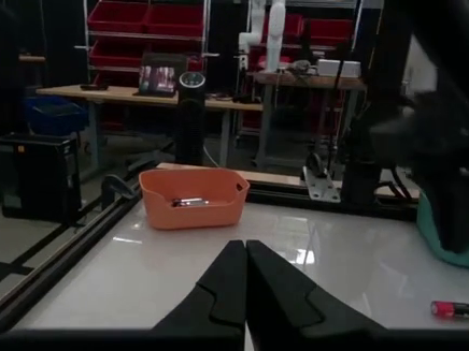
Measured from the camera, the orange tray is 56.9 cm away.
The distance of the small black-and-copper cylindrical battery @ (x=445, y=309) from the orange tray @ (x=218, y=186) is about 34.2 cm.
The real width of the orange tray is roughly 14.4 cm.
